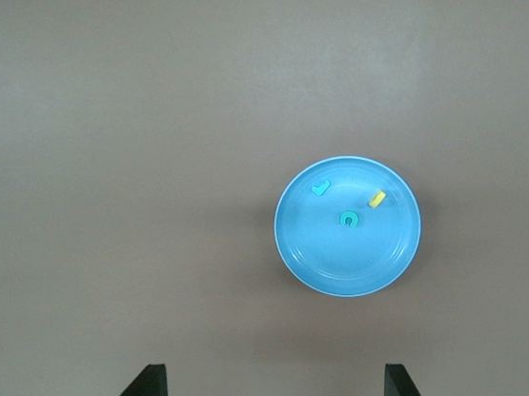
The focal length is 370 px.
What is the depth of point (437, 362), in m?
0.567
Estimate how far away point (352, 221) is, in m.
0.517
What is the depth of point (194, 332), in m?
0.596
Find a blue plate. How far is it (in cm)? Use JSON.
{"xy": [347, 247], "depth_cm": 52.9}
